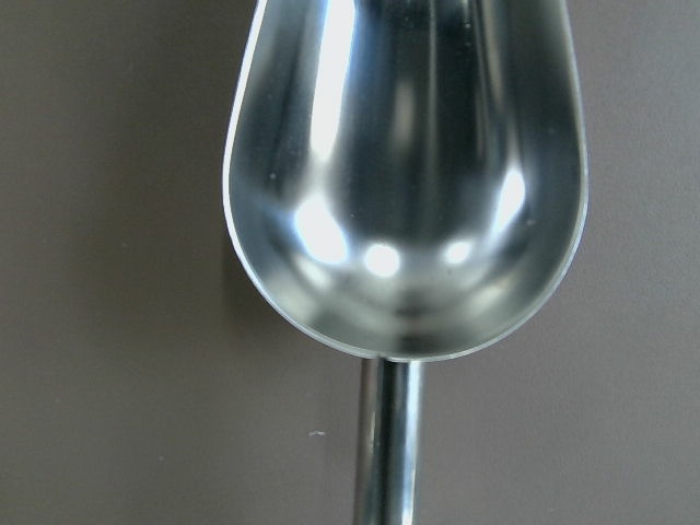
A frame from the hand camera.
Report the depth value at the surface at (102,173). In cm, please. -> About 17.4 centimeters.
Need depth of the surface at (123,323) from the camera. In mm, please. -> Around 182 millimeters.
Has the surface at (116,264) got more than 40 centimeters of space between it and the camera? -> no
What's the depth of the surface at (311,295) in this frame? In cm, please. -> 13.8 centimeters from the camera.
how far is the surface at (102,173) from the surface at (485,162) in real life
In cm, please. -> The distance is about 12.7 centimeters.
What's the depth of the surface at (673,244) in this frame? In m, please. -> Around 0.182 meters.
